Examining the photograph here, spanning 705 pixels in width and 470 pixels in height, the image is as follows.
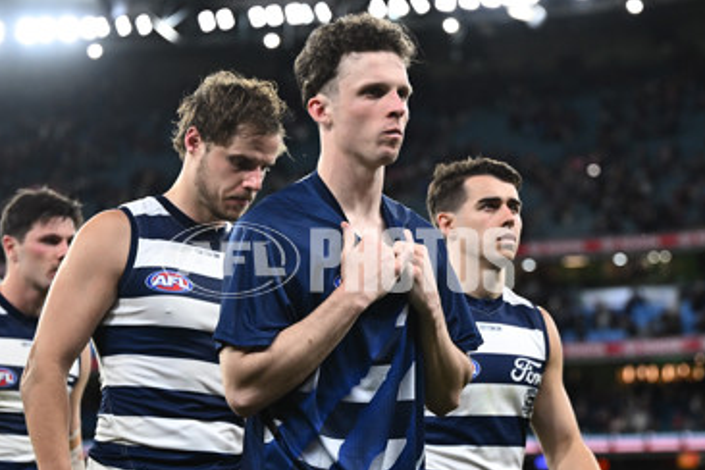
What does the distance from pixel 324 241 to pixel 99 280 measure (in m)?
1.21

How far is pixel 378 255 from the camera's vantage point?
4.01 meters

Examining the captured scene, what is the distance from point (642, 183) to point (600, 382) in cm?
583

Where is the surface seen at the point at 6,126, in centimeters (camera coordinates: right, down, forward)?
(-1072, -337, 4426)

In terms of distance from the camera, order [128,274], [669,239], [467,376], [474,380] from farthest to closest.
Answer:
[669,239] > [474,380] > [128,274] > [467,376]

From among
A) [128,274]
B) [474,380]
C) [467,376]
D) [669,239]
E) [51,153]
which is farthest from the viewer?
[51,153]

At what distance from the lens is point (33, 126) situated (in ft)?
143

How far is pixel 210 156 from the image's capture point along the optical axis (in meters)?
5.34

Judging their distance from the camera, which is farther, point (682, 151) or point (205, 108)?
point (682, 151)

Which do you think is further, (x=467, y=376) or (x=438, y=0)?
(x=438, y=0)

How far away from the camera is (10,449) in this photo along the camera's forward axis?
6748 millimetres

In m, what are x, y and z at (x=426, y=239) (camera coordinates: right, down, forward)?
(0.24, 0.02, 4.60)

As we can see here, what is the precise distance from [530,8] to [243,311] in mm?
34599

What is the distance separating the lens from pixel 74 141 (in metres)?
42.9

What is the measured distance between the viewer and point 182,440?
5.08 m

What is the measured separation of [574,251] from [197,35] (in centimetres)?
1280

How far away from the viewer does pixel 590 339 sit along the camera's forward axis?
36.8 meters

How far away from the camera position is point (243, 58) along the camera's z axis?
44.8 m

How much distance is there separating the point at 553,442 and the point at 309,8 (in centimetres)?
3284

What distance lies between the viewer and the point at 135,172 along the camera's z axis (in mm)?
41145

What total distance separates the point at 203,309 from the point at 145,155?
3771 cm

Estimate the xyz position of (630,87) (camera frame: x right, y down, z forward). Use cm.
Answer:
(806, -427, 4152)
